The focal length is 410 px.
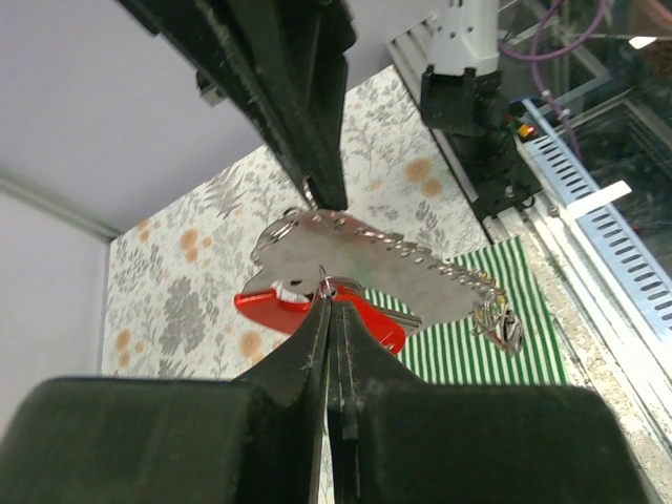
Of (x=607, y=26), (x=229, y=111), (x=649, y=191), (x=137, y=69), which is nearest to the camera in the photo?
(x=649, y=191)

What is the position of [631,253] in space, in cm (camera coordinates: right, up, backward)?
(30.7, 0.4, -42.3)

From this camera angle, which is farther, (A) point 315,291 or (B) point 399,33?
(B) point 399,33

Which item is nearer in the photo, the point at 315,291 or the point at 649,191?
the point at 315,291

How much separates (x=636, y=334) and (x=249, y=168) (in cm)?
65.1

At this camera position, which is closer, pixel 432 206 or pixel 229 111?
pixel 432 206

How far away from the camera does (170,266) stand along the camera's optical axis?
2.544 ft

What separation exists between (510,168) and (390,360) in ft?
1.610

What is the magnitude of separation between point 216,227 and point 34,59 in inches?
14.75

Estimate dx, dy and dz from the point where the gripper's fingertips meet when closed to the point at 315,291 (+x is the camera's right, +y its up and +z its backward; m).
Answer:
(-0.006, 0.004, -0.031)

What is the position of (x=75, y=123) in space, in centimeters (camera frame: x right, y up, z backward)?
(-47.1, 24.0, -72.2)

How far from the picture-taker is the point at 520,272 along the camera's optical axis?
455mm

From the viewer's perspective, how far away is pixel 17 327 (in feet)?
2.258

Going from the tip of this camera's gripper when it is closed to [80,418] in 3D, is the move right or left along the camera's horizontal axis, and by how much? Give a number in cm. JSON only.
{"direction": "left", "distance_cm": 1.6}

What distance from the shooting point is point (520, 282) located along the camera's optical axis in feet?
1.482

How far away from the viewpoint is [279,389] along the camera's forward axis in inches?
2.68

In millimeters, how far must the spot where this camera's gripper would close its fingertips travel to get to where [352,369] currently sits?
67

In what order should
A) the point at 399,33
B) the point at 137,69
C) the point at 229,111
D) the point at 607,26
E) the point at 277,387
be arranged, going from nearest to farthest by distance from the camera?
1. the point at 277,387
2. the point at 607,26
3. the point at 137,69
4. the point at 399,33
5. the point at 229,111

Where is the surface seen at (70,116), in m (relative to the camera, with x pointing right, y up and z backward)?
(-0.471, 0.249, -0.709)

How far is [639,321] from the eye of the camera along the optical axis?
0.396 meters

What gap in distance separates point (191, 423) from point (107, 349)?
0.864 m

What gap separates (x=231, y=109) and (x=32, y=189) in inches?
17.07

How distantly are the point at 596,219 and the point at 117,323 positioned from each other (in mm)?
808

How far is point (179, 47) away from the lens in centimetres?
13.6

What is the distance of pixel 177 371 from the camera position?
657 millimetres

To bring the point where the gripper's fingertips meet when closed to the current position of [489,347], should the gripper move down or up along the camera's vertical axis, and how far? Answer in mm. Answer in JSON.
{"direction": "down", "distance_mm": 80}

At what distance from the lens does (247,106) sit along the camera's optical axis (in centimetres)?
14.1
